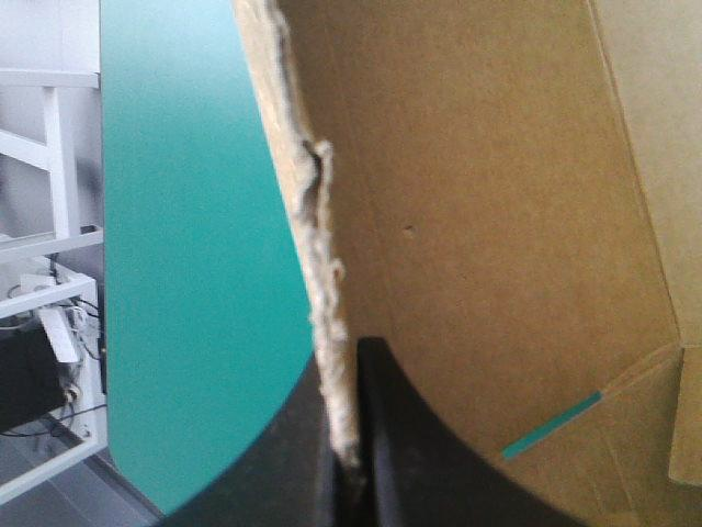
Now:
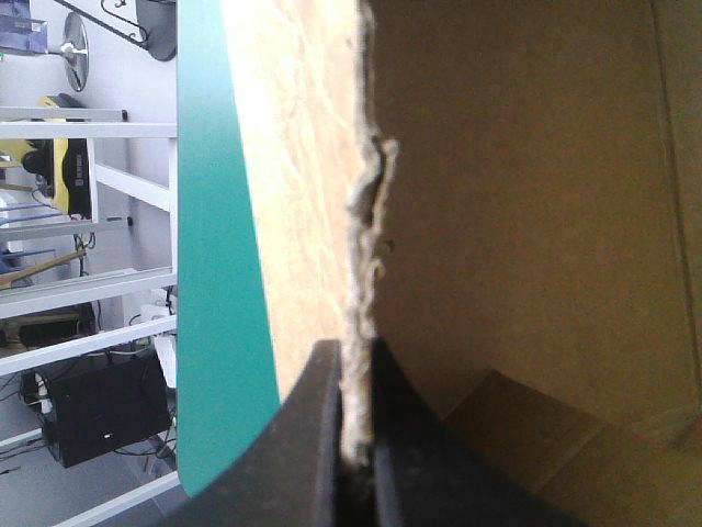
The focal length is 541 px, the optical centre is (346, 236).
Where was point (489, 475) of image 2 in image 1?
on the gripper
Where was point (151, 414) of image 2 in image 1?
[41, 391]
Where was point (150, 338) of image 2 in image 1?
[34, 311]
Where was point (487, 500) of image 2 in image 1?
on the gripper
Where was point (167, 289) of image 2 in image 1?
[50, 256]
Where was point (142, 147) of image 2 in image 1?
[8, 97]
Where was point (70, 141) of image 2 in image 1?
out of view
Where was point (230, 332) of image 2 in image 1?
[179, 308]
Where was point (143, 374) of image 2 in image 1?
[28, 350]
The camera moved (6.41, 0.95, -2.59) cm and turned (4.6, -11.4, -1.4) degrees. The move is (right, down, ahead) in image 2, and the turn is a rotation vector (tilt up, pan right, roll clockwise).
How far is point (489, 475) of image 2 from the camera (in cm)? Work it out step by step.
Same point in image 1: it moves with the camera, so can't triangulate
Depth by eye: about 6.8 cm
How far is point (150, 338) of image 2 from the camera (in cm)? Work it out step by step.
Same point in image 1: (34, 311)
Lens distortion: small
Without the rotation = (34, 311) rotated by (-4.6, 11.4, 1.4) degrees = (159, 342)
Disparity in x = 159 - 150 = 9 px, too small to triangulate
Depth by eye: about 273.3 cm
